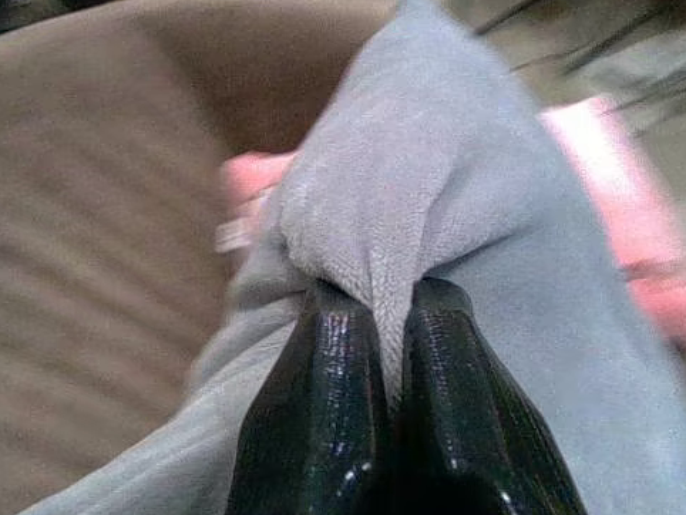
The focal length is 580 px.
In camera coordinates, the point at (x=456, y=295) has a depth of 0.09 metres.
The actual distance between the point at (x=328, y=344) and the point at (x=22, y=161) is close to 0.43 metres.
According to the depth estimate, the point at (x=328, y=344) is 0.07 metres from the camera.
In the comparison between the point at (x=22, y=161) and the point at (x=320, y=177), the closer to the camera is the point at (x=320, y=177).
